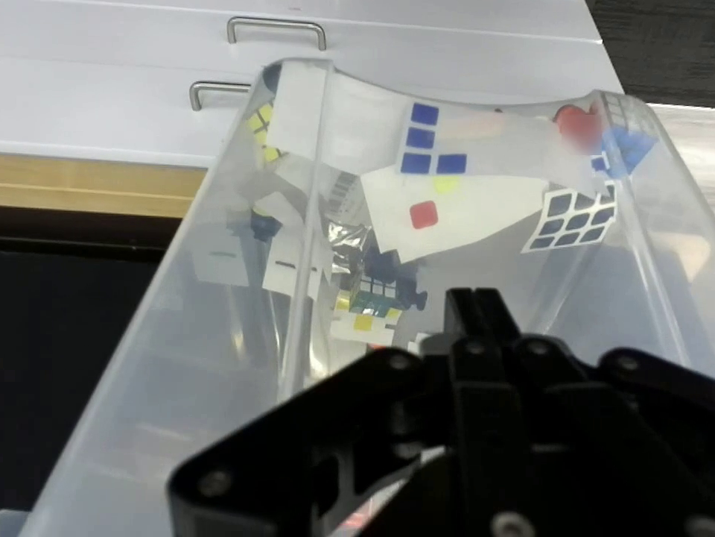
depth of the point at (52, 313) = 425 mm
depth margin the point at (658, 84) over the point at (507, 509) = 1227 mm
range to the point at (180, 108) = 537 mm
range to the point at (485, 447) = 86 mm
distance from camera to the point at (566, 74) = 612 mm
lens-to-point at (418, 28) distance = 675 mm
